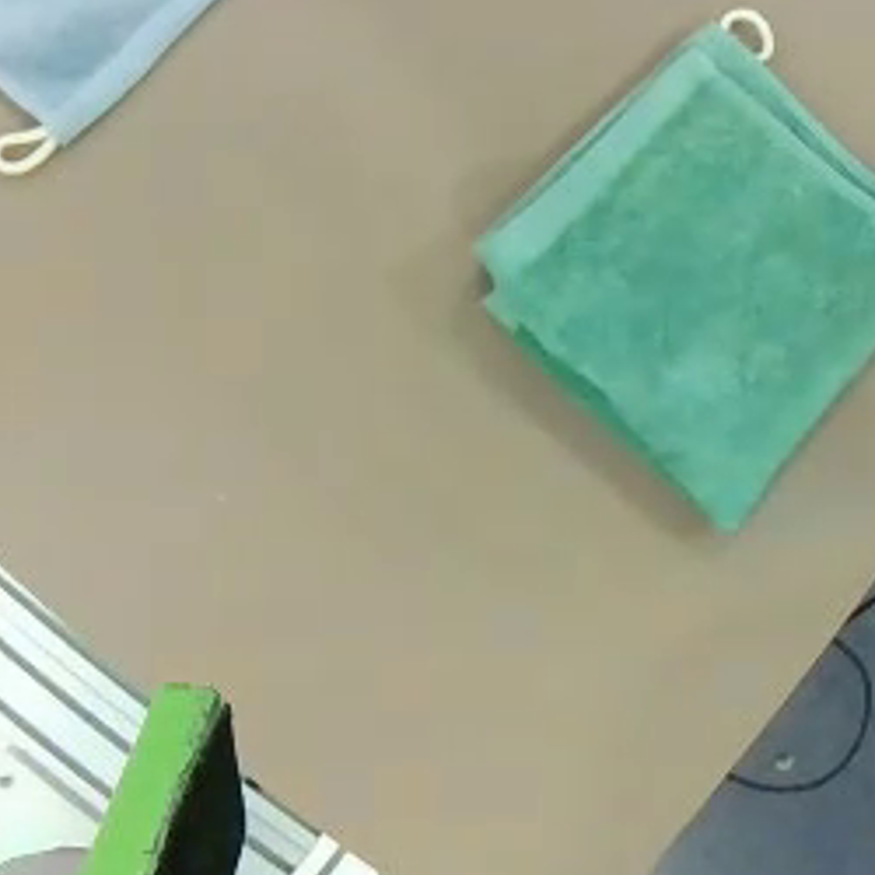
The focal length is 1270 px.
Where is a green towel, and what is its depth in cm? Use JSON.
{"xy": [712, 264], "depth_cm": 58.8}
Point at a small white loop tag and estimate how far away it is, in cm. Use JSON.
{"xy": [743, 22], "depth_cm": 62.7}
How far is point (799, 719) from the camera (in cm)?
151.3
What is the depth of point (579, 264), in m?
0.572
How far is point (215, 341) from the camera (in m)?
0.572
